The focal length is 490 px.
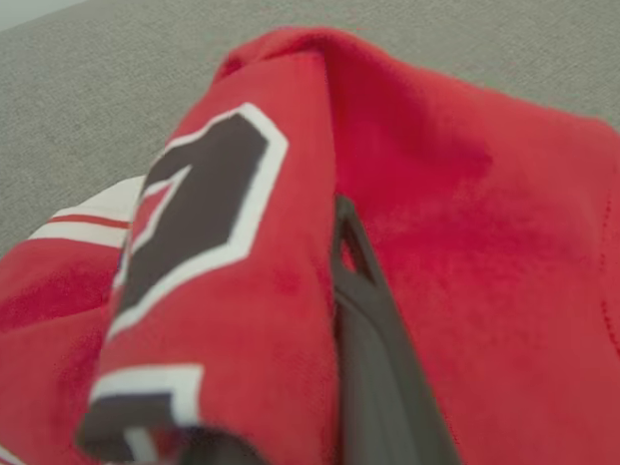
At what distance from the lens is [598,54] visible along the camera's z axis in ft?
1.096

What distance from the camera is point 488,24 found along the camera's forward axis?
1.106 feet

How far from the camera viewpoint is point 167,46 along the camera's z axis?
30.6 centimetres

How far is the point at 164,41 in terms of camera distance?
0.308 metres

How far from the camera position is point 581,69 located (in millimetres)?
328

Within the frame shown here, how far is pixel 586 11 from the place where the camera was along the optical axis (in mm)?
352

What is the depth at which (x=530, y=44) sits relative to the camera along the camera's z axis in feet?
1.097

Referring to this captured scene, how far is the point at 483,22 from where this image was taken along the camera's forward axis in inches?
13.27

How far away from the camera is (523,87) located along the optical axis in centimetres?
31.9
